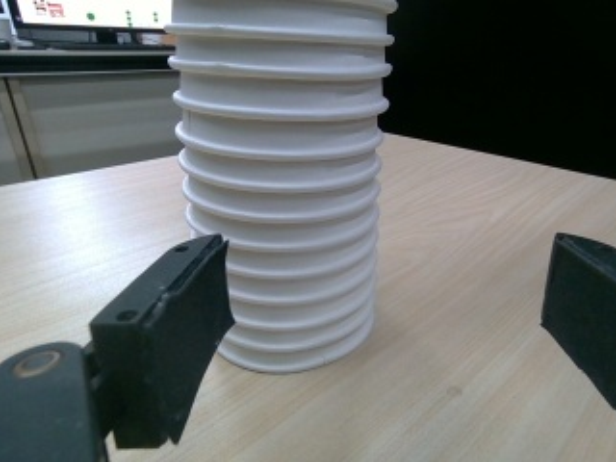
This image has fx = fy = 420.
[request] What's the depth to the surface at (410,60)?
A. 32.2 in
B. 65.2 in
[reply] A
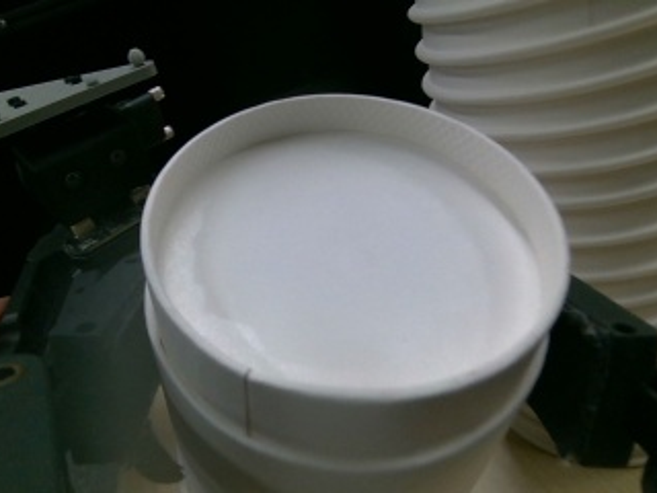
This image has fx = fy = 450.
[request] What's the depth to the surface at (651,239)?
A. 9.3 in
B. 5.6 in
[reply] B
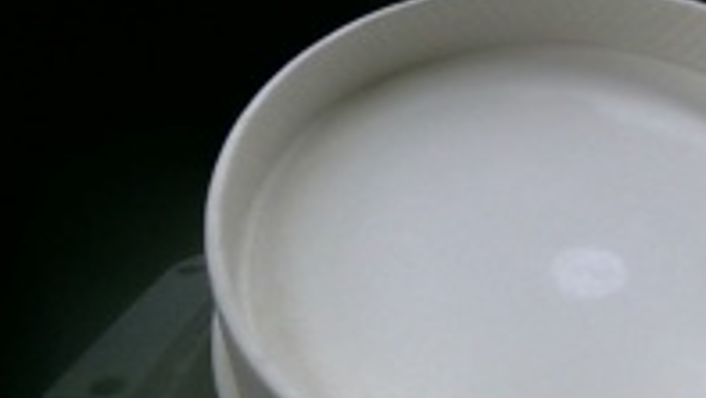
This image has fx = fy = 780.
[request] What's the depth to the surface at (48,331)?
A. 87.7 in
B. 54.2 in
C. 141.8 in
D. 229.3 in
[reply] B
